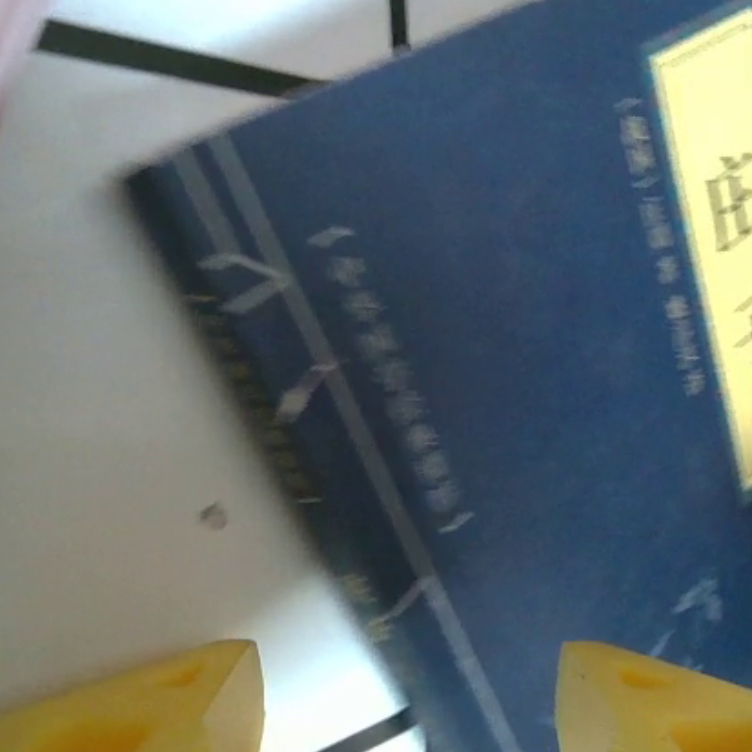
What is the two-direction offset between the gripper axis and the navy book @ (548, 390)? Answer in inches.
right 0.9 inches, then up 0.9 inches
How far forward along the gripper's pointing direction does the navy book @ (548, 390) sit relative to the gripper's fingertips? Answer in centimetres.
3.8 centimetres
